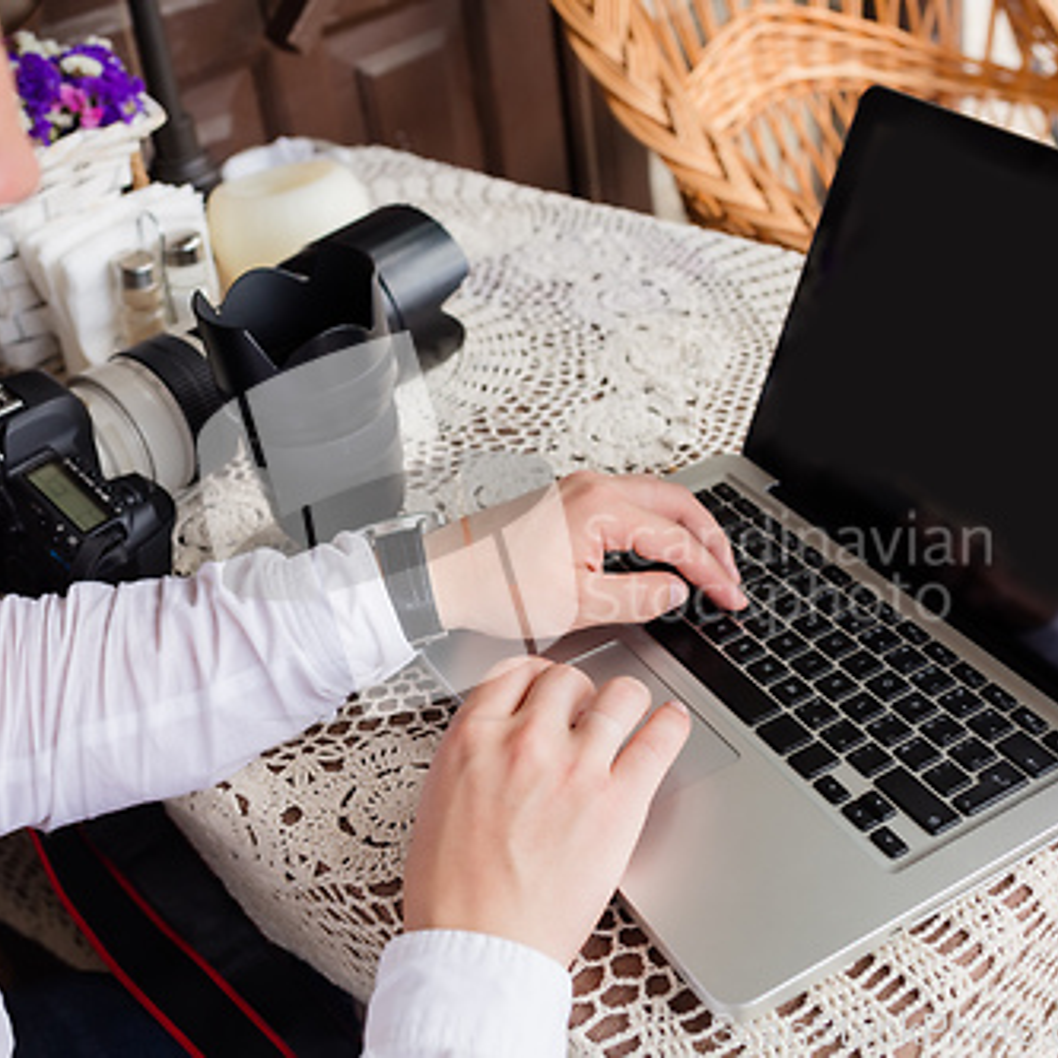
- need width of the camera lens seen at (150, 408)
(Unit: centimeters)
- 7.6 centimeters.
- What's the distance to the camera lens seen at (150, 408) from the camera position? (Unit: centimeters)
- 100.1 centimeters.
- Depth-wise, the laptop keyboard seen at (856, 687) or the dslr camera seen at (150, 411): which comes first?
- The laptop keyboard.
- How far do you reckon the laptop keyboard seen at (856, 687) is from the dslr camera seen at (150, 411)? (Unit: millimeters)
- 412 millimeters.
